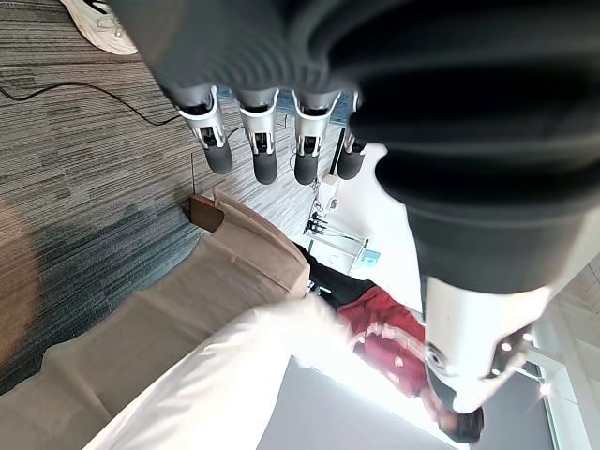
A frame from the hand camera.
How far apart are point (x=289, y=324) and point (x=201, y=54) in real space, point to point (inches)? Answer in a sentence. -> The real-world distance between point (x=289, y=324) and point (x=201, y=54) is approximately 29.6 inches.
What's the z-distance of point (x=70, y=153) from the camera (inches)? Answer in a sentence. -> From the look of it, point (x=70, y=153) is 27.5 inches from the camera.
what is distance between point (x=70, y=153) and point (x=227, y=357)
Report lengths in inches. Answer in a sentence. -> A string stretched from point (x=70, y=153) to point (x=227, y=357) would measure 23.9 inches.
